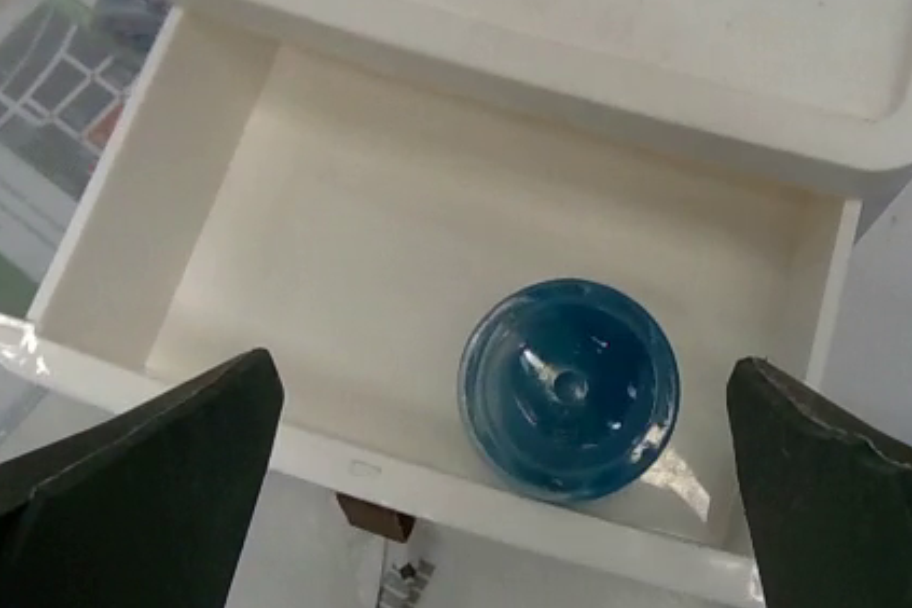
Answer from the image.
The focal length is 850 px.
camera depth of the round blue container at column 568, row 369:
246 millimeters
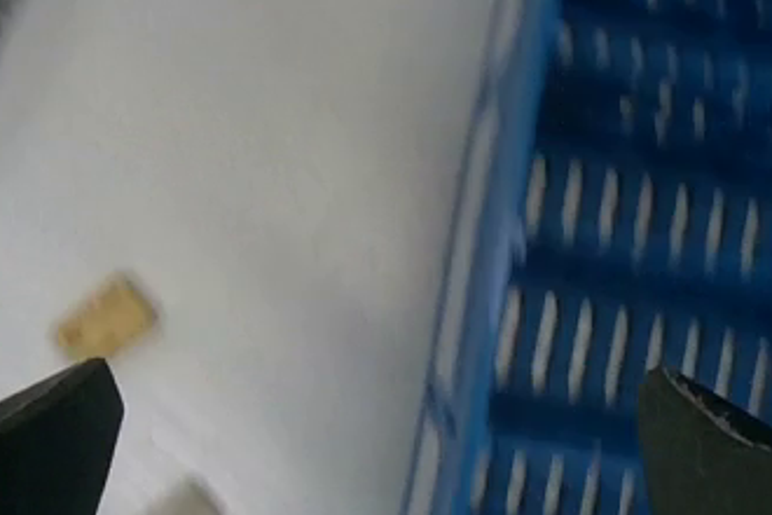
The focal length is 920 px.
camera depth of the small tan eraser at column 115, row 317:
333 millimeters
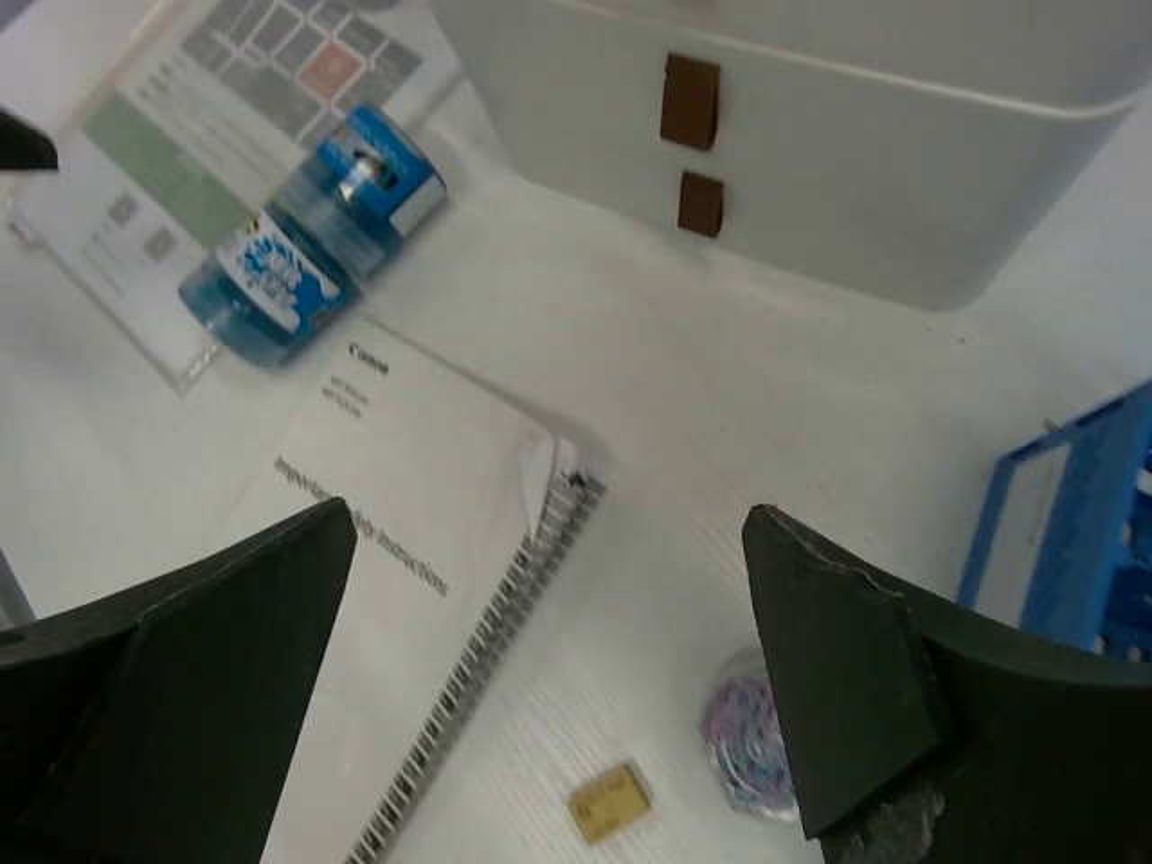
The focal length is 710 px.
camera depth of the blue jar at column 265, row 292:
365 millimeters
